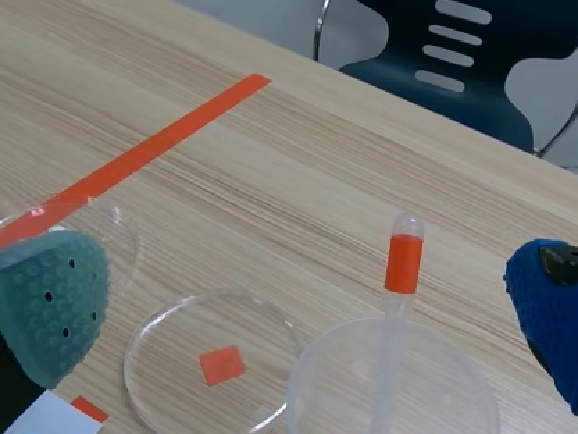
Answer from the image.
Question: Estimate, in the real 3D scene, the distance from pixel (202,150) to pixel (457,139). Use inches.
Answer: 9.0 in

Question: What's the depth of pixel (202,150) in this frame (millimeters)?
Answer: About 430 mm from the camera.

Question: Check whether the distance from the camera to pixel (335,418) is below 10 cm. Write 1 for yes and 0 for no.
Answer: 0

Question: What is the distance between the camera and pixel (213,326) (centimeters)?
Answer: About 31.3 cm from the camera.

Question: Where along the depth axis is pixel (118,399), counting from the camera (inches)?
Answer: Its depth is about 10.9 in.

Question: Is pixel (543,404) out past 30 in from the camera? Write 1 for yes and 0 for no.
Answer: 0

